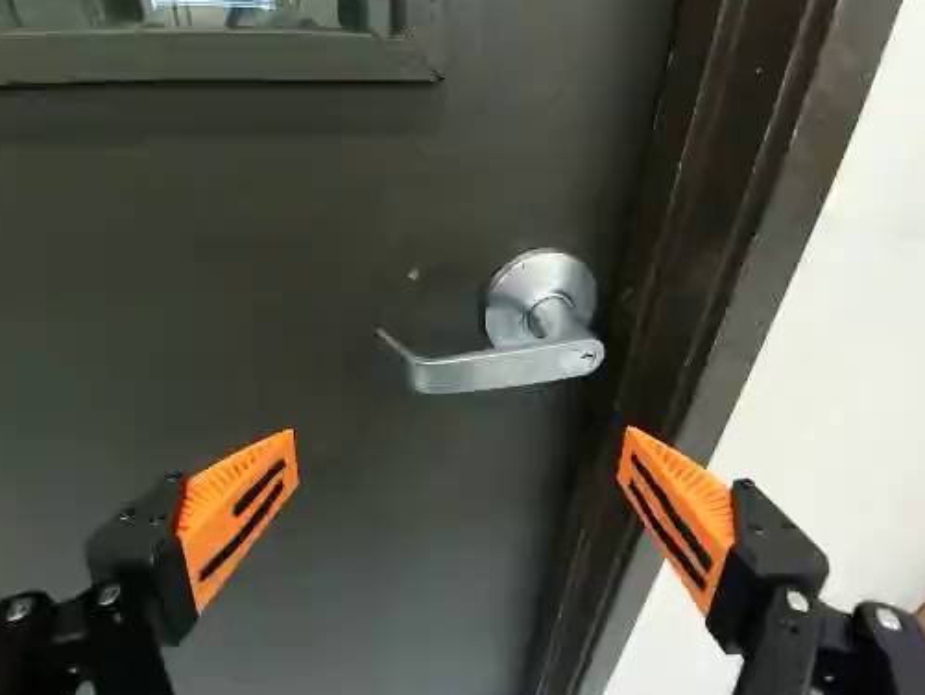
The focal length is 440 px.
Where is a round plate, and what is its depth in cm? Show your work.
Location: (543, 274)
Endpoints: (486, 308), (593, 279)
Size in the image = sqrt((593 - 486)**2 + (308 - 279)**2) = 111 px
True size ~ 7.9 cm
Depth = focal length * true size / size in the image = 440 * 7.9 / 111 = 31.3 cm
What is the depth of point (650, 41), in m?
0.249
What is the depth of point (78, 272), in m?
0.242
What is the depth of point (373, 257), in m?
0.278
